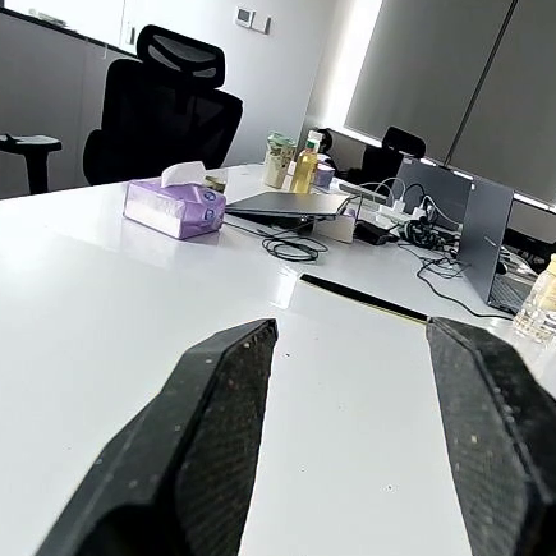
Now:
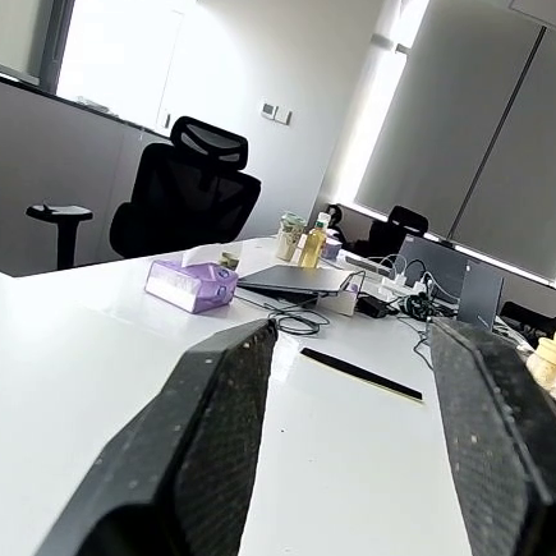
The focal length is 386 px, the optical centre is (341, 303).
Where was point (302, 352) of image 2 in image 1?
[301, 278]
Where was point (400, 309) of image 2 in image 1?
[400, 236]
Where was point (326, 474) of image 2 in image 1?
[337, 396]
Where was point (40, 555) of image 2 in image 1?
on the gripper
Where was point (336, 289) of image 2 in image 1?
[333, 212]
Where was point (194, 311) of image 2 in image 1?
[181, 237]
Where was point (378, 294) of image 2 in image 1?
[376, 222]
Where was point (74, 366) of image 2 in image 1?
[51, 293]
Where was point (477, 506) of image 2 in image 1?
on the gripper
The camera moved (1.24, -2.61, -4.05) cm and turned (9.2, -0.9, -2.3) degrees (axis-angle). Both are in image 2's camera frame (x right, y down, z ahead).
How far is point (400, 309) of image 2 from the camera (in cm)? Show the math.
Match in image 1: (400, 236)
Lens distortion: small
Corrected for the turn = (400, 236) rotated by (-9.2, 0.9, 2.3) degrees = (407, 301)
Shift in y = 301 − 309 = -8 px, too small to triangulate
Estimated depth ≈ 117.5 cm
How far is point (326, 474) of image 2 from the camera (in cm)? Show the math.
Match in image 1: (337, 396)
Lens distortion: small
Corrected for the turn = (337, 396) rotated by (-9.2, 0.9, 2.3) degrees = (338, 465)
Shift in x = 338 − 326 = 12 px
Pixels from centre = 338 − 341 = -3 px
Depth = (focal length × move right − pixels from centre × move ahead) / shift = (386 × 1.24 − (-3) × (-4.05)) / 12 = (478.64 − 12.15) / 12 = 466.49 / 12 = 38.9 cm
